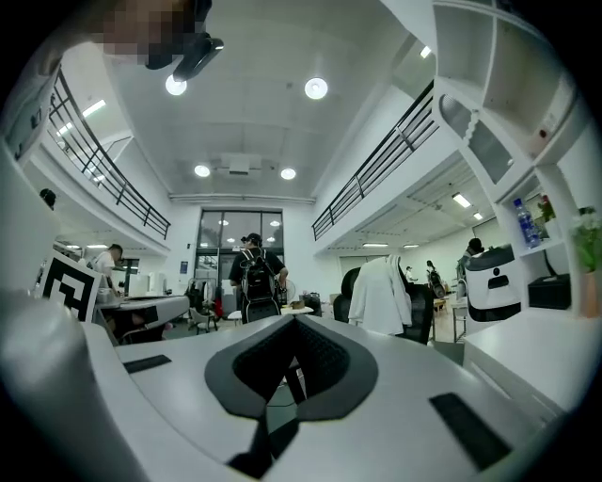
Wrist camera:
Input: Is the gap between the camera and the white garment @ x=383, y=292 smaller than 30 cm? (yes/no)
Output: no
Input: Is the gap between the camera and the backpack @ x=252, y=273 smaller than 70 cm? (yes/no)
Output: no
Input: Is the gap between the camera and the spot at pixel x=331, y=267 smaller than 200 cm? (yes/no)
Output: no
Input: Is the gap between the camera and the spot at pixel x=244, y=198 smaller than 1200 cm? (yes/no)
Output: yes
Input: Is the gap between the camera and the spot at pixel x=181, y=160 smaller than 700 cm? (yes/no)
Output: yes
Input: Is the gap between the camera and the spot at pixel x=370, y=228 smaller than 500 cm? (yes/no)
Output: yes
